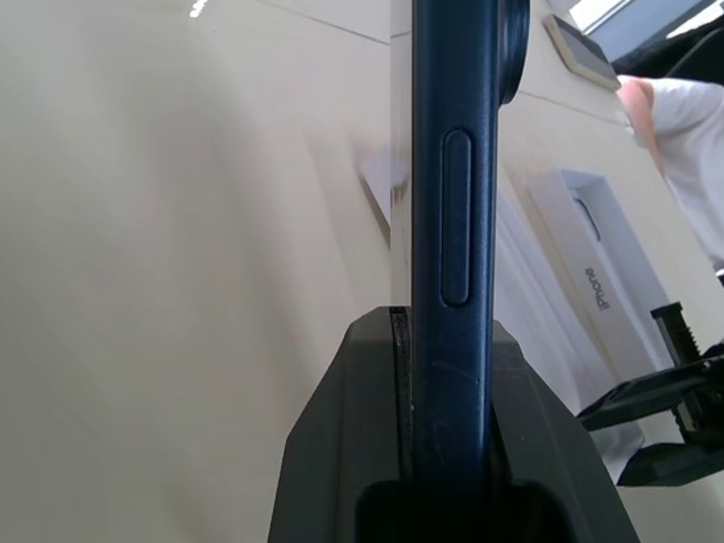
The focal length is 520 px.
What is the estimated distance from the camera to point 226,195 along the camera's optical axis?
187mm

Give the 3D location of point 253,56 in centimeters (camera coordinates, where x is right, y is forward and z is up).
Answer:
(-4.8, 23.1, 9.5)

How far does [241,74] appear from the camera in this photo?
22.0 cm

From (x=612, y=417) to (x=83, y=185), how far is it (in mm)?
230

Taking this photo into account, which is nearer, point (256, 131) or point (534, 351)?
point (256, 131)

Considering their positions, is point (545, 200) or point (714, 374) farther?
point (545, 200)

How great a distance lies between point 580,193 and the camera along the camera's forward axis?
0.426 m

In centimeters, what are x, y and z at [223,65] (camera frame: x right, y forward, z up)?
(-5.7, 21.5, 8.5)

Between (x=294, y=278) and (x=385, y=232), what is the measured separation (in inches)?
2.44

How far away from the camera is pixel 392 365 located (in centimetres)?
7.5

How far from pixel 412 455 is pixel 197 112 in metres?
0.170

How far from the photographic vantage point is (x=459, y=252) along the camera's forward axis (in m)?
0.062

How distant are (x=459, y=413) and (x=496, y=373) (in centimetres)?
1.6

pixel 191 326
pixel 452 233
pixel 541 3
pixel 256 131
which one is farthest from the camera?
pixel 541 3

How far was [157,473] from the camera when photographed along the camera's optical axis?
0.131 meters

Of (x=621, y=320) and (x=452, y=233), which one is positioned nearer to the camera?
(x=452, y=233)

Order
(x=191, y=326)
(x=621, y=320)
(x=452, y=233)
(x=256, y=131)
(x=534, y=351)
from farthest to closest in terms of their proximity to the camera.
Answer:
(x=621, y=320) → (x=534, y=351) → (x=256, y=131) → (x=191, y=326) → (x=452, y=233)

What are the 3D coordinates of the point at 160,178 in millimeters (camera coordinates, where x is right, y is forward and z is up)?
(-66, 172, 31)

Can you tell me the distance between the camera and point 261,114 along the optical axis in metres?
0.218

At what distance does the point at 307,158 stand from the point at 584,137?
37.5cm

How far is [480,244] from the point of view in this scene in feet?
0.202

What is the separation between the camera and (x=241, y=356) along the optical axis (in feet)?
0.537

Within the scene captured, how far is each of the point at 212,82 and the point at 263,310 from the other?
9.6 cm
